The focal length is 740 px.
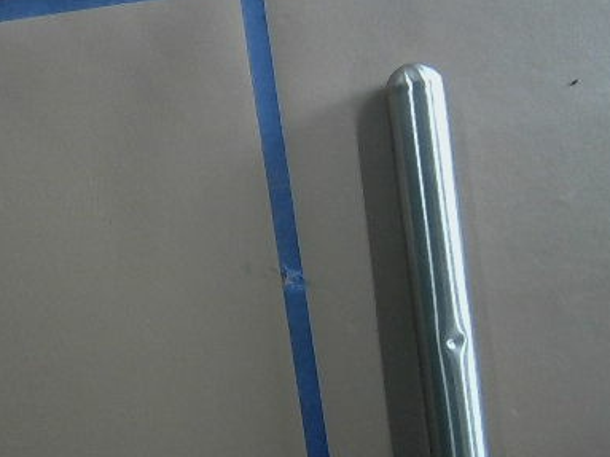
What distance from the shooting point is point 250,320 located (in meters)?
0.33

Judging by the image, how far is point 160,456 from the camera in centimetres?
33.1

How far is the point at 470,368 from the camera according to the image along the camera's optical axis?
0.33 metres

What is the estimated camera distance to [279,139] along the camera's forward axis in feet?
1.07

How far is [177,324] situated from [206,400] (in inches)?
1.47

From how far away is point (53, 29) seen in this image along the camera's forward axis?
0.31 m

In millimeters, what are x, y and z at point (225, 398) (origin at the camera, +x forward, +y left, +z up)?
(333, 36, -77)

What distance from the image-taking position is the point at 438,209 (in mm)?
320

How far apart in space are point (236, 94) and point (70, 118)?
7.2cm

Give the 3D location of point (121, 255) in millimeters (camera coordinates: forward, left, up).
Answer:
(320, 80, -12)

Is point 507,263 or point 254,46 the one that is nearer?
point 254,46

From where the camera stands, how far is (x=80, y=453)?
326 mm

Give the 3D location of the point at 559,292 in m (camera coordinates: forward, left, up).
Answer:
(0.351, -0.115, -0.029)

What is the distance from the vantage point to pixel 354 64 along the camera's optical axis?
1.070 feet

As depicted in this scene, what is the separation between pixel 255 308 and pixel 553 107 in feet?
0.52

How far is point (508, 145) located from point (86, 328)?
0.670 feet

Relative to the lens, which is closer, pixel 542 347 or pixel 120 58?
pixel 120 58

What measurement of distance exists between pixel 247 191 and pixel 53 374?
11.9cm

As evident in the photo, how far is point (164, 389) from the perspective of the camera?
32.9cm

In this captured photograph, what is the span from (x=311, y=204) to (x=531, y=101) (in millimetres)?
107

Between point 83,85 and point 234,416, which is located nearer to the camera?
point 83,85
